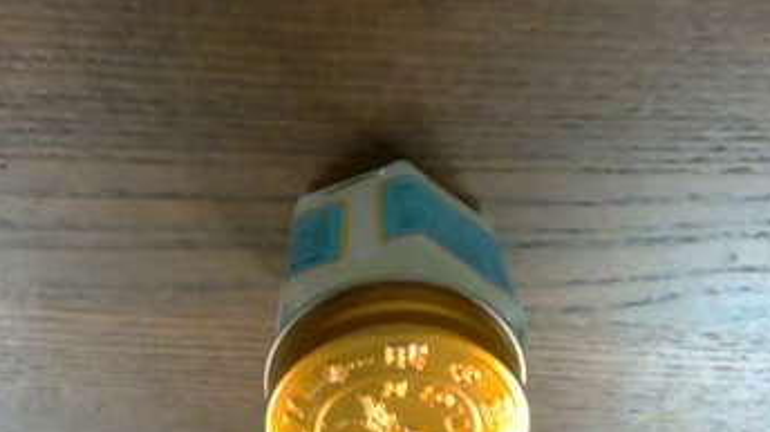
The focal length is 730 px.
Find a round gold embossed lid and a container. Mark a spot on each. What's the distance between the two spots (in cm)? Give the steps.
Round gold embossed lid: at (399, 424), depth ≈ 10.5 cm
Container: at (395, 372), depth ≈ 10.0 cm
Gap in the image plane ≈ 0.8 cm
Depth gap = 10.5 − 10.0 = 0.5 cm
Distance = √(gap in the image plane² + depth gap²) = √(0.8² + 0.5²) = 0.9 cm
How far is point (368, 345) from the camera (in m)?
0.098
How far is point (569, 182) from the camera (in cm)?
14.4
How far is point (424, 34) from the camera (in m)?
0.129
